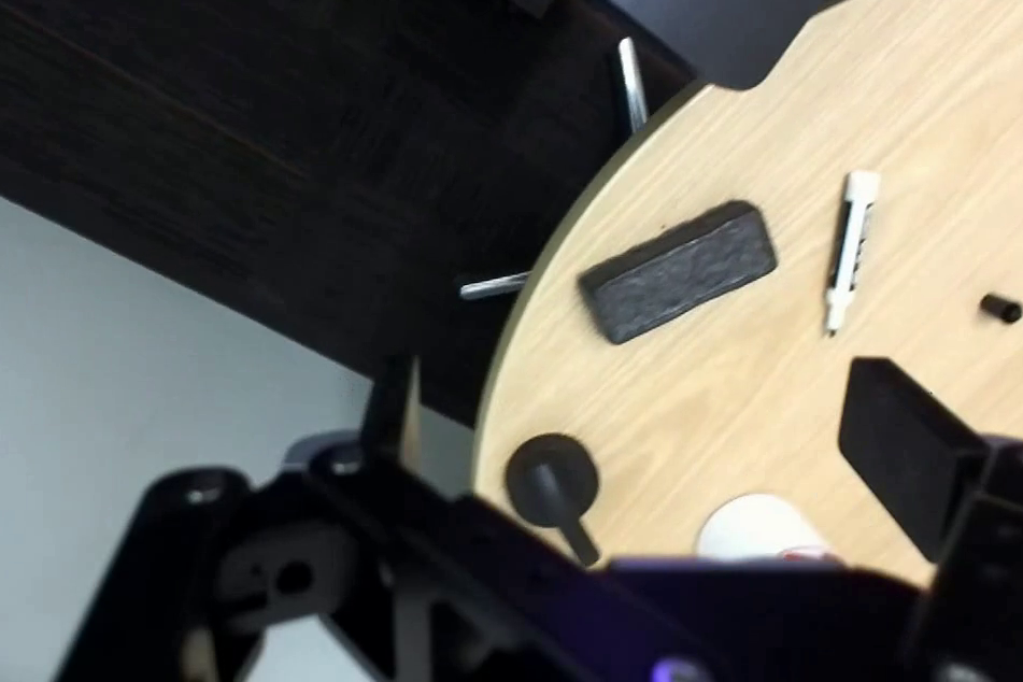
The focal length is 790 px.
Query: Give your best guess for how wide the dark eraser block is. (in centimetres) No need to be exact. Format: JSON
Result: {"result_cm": 5}
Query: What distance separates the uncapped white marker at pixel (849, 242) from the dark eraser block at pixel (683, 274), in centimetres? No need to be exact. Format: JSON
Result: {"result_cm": 12}
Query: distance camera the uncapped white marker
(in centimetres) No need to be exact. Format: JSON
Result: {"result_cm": 54}
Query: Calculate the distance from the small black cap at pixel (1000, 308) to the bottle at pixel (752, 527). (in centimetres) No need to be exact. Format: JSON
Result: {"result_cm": 24}
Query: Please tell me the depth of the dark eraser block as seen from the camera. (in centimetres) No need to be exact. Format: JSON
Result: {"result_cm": 52}
